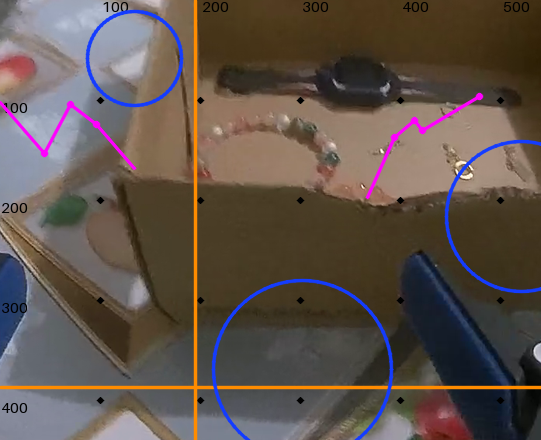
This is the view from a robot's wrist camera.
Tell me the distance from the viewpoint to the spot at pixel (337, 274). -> 188 mm
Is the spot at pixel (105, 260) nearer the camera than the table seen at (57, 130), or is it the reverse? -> The spot at pixel (105, 260)
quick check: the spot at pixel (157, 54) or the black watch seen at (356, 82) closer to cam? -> The spot at pixel (157, 54)
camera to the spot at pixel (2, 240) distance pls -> 249 mm
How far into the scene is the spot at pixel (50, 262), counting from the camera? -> 245 mm
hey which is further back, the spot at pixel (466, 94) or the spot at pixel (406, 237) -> The spot at pixel (466, 94)
